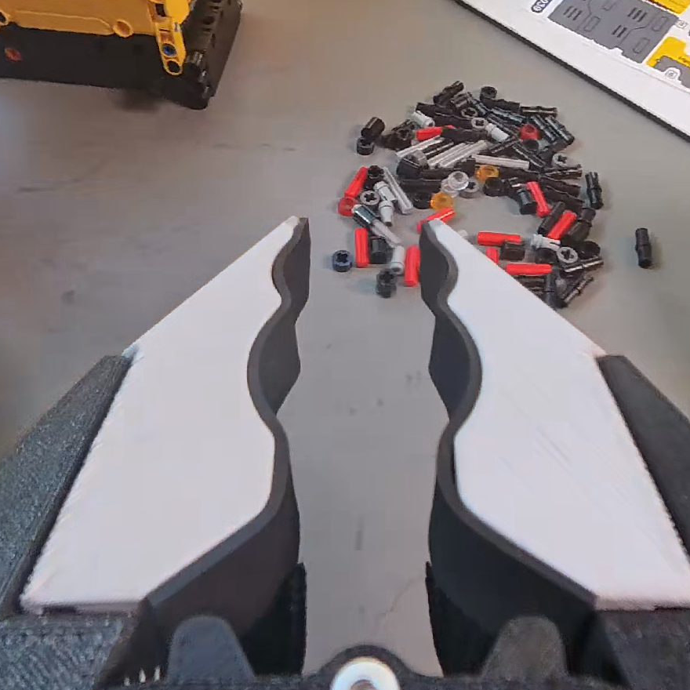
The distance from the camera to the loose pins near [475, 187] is 24.2 cm.
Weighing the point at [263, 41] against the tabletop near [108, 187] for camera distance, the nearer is the tabletop near [108, 187].
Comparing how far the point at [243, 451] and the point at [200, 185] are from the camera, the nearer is the point at [243, 451].
